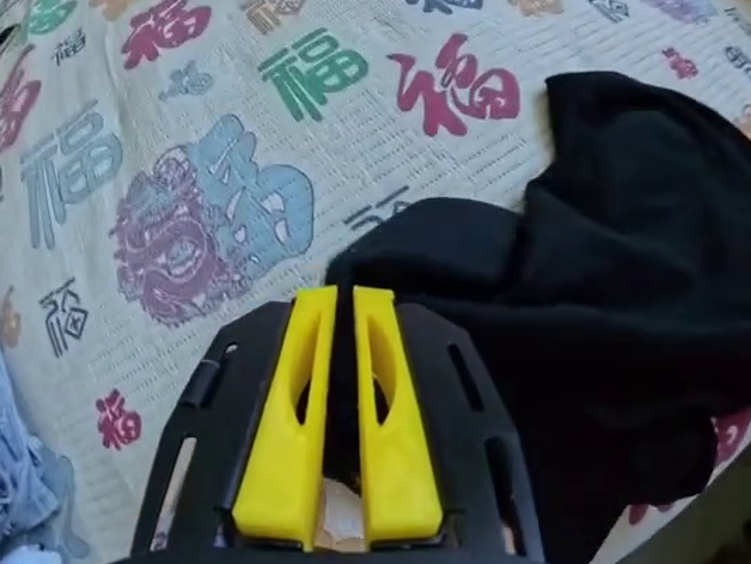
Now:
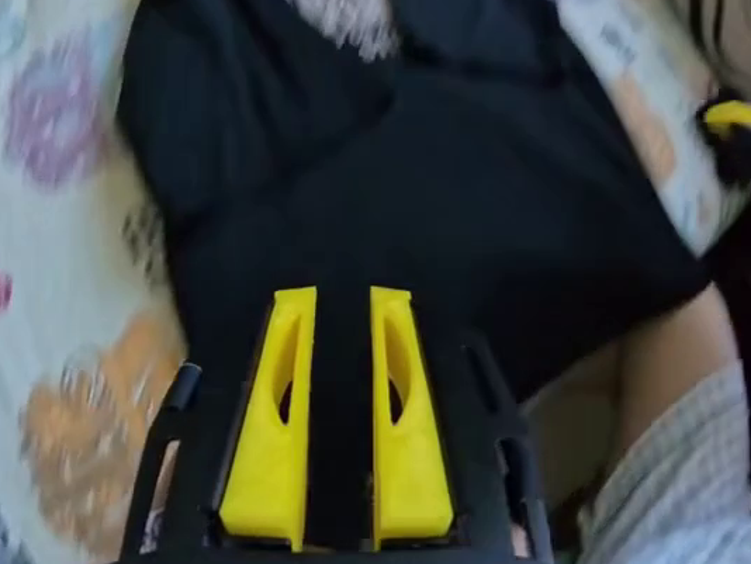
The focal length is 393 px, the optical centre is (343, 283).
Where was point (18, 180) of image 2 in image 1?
[139, 312]
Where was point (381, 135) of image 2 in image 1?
[522, 238]
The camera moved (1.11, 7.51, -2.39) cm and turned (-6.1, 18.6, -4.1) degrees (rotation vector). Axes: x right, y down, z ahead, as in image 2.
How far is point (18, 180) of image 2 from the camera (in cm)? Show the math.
Same point in image 1: (139, 312)
Lens distortion: too large to triangulate
Estimated depth ≈ 29.0 cm
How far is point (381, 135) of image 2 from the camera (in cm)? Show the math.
Same point in image 1: (522, 238)
Lens distortion: too large to triangulate
Estimated depth ≈ 35.6 cm
